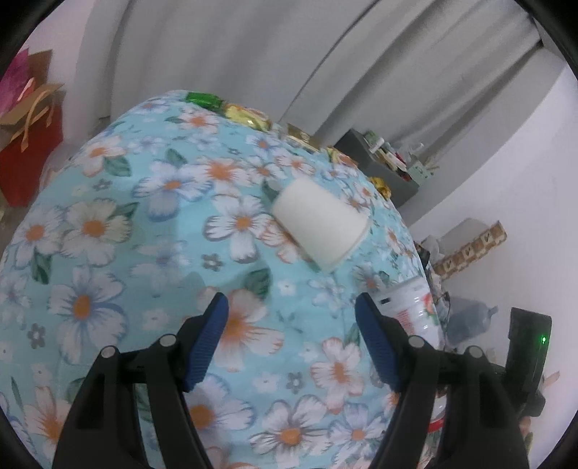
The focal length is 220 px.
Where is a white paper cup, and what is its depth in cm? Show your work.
Pixel: (324, 225)
Edge pixels: (288, 185), (352, 251)
Apparent size = √((352 − 288)² + (251 − 185)²) = 92 px
Physical size ≈ 9.1 cm
Distance from the camera = focal length × physical size ÷ apparent size = 220 × 9.1 ÷ 92 = 21.8 cm
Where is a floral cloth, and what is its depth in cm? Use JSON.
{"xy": [157, 219], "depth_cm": 16.7}
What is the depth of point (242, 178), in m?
0.252
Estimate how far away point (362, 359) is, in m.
0.202
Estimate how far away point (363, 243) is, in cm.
31.9
